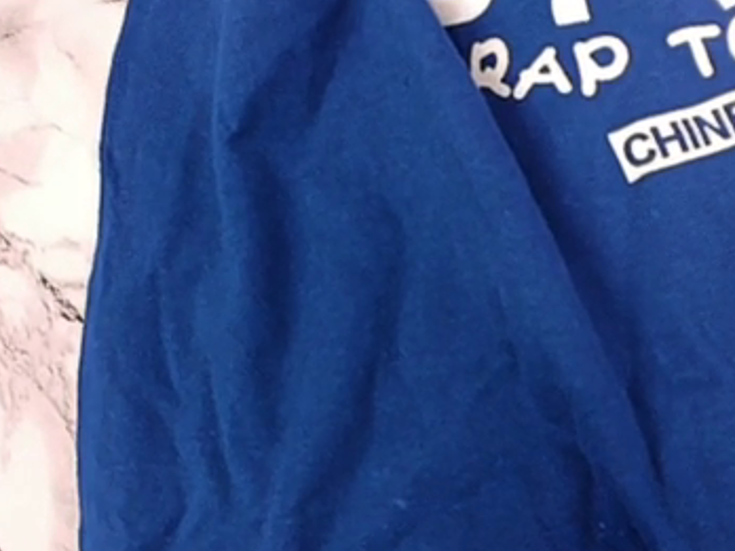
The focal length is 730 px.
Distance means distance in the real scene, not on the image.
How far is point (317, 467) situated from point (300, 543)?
0.69 inches

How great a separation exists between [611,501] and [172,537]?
104 mm

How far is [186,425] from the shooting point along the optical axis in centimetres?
17.1

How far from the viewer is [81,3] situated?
22.3 centimetres

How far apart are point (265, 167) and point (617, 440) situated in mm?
100

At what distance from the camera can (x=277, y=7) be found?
0.556ft

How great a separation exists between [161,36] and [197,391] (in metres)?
0.103

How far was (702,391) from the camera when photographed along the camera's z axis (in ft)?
0.425

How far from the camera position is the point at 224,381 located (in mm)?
168

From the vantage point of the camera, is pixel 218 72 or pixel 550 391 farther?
pixel 218 72

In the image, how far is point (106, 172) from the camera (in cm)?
19.6

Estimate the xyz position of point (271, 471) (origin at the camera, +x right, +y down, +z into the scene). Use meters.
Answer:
(-0.022, 0.044, 0.159)

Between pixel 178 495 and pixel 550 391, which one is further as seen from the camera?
pixel 178 495

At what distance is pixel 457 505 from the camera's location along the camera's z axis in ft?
0.466

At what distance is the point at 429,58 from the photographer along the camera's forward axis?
0.159 meters

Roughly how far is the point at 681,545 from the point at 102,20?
0.219 meters

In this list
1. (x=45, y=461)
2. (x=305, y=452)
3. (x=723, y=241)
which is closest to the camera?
(x=723, y=241)

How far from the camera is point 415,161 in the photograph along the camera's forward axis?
16.1 centimetres

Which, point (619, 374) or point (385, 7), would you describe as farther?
point (385, 7)

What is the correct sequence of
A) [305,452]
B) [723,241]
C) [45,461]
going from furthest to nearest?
[45,461] > [305,452] > [723,241]

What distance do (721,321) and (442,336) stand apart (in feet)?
0.188

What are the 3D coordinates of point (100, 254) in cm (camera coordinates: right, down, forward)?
(-7.3, -0.7, 19.1)

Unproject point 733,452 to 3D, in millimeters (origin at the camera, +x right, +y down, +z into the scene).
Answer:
(70, 33, 124)
